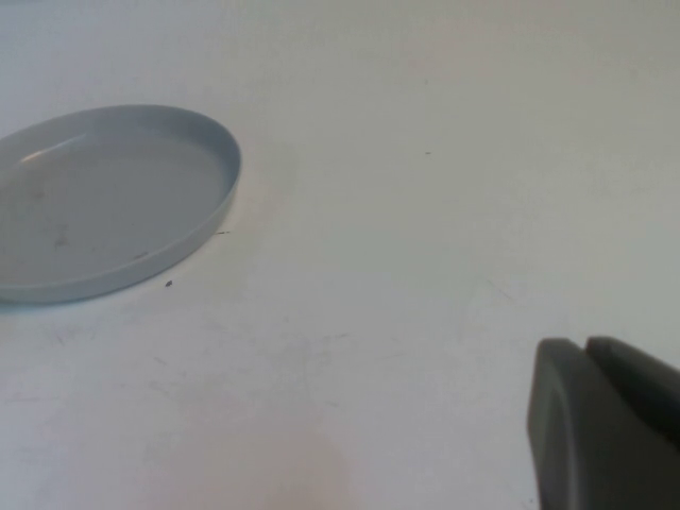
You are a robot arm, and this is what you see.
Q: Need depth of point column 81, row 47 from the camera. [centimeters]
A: 63.9 cm
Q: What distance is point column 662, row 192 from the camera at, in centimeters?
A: 38.7 cm
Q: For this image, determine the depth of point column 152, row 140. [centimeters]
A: 47.0 cm
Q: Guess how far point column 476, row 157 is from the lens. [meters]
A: 0.431 m
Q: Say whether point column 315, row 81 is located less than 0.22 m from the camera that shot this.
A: no
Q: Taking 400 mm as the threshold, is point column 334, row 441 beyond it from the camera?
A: no
